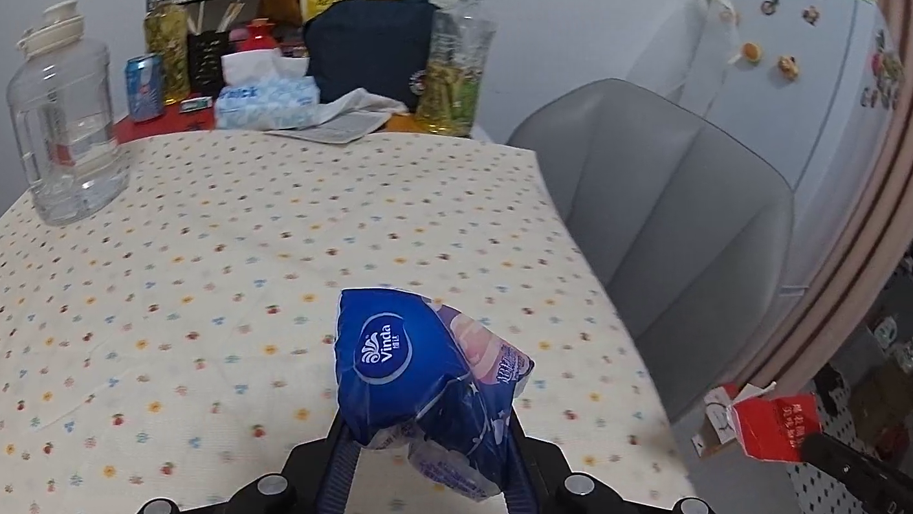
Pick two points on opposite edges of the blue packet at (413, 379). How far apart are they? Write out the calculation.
Actual size ~ 5.0 cm
Edges: (335, 342), (509, 426)
Size in pixels = sqrt((509 - 335)**2 + (426 - 342)**2) = 193 px
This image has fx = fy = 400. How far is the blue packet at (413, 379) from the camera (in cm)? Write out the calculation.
Depth = focal length * actual size / size in pixels = 400 * 5.0 / 193 = 10.4 cm
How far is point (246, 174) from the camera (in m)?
0.375
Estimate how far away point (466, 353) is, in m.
0.105
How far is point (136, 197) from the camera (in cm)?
32.0
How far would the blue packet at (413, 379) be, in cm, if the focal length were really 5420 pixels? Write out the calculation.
Depth = focal length * actual size / size in pixels = 5420 * 5.0 / 193 = 140.4 cm
